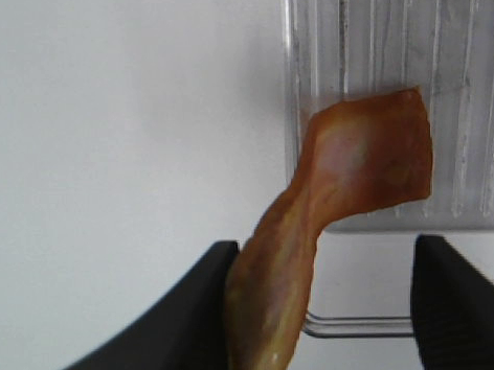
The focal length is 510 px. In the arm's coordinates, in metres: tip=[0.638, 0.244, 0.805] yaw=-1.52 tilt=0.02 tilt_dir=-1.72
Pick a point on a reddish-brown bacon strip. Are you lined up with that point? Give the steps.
Reddish-brown bacon strip: pixel (346, 166)
Spot straight below the gripper: (317, 170)
Gap right in the image ≈ 0.011 m
Gap up in the image ≈ -0.003 m
Image right, in the arm's axes = (cos(yaw), sin(yaw)) = (cos(-1.52), sin(-1.52)) = (0.051, -0.999)
Image up, in the arm's axes = (-sin(yaw), cos(yaw)) = (0.999, 0.051)
Move = gap right * image right + gap up * image up = 0.011 * (0.051, -0.999) + (-0.003) * (0.999, 0.051) = (-0.002, -0.011) m
Goal = tip + move = (0.638, 0.244) + (-0.002, -0.011) = (0.636, 0.233) m
Distance to move = sqrt((-0.002)^2 + (-0.011)^2) = 0.011 m
Lined up (within 0.02 m)? 0.011 < 0.02, so yes
